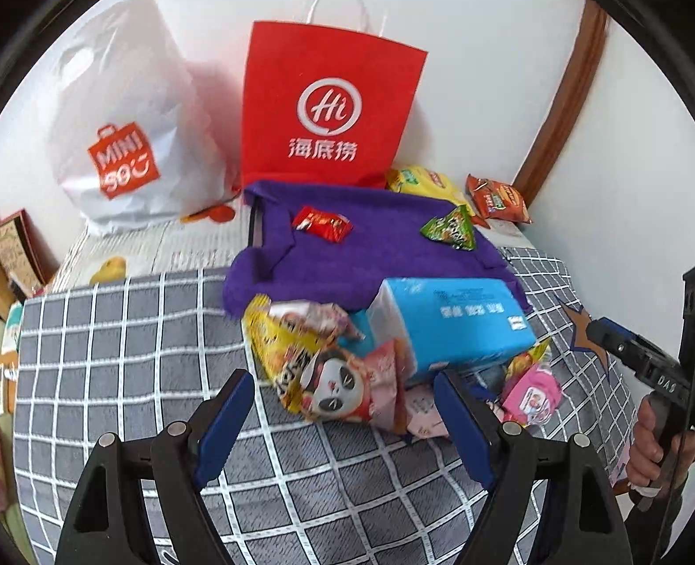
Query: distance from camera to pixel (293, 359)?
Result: It's roughly 18.6 centimeters from the lens.
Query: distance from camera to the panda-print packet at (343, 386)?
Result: It's roughly 16.2 centimeters from the lens.
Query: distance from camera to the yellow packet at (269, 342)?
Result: It's roughly 18.3 centimeters from the lens.
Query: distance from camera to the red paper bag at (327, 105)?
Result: It's roughly 30.2 centimeters from the lens.
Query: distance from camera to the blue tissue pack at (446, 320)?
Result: It's roughly 21.0 centimeters from the lens.
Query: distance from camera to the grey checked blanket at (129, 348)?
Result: It's roughly 18.1 centimeters from the lens.
